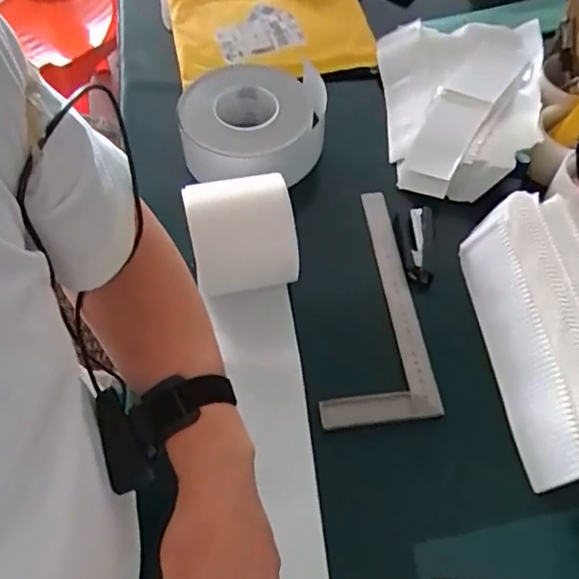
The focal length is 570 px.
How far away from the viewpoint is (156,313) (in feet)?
1.337

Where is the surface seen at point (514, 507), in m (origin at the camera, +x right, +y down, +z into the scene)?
(0.212, 0.206, 0.543)

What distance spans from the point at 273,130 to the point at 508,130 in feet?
0.942

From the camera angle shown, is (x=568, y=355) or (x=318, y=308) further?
(x=318, y=308)

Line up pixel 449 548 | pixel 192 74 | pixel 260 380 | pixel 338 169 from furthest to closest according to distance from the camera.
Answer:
1. pixel 192 74
2. pixel 338 169
3. pixel 260 380
4. pixel 449 548

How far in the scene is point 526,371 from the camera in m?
0.584

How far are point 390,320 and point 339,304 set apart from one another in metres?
0.065

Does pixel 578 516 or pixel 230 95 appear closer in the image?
pixel 578 516

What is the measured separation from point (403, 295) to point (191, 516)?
36.6 centimetres

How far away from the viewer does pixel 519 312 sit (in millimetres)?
605

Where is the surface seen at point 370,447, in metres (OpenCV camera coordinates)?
(0.080, 0.156, 0.566)

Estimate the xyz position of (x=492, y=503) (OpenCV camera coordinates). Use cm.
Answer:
(19.3, 20.3, 54.5)

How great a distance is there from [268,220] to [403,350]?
0.201 meters

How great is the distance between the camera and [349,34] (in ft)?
3.072

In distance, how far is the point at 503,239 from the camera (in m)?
0.642

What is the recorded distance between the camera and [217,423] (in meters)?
0.399

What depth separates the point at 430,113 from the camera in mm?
779

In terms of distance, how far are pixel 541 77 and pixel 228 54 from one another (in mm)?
447

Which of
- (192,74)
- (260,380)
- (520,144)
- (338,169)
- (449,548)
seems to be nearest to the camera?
(449,548)

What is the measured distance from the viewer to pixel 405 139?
0.786 m

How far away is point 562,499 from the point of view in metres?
0.541

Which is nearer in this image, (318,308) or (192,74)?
(318,308)

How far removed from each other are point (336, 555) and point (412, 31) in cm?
73.6
